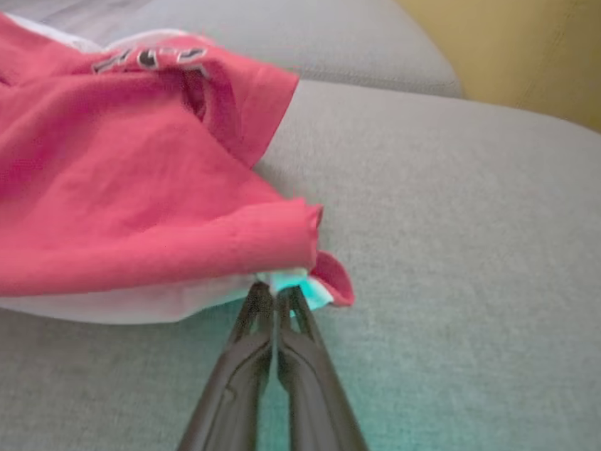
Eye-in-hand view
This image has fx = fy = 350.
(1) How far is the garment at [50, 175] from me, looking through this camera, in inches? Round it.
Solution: About 5 in
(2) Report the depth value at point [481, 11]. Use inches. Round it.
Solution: About 23 in
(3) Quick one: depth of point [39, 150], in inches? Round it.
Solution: About 5 in
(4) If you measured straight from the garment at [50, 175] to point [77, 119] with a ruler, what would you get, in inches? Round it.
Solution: About 1 in
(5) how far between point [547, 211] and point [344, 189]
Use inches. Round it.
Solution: About 5 in
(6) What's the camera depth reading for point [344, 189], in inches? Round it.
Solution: About 8 in
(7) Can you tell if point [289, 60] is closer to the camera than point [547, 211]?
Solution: No
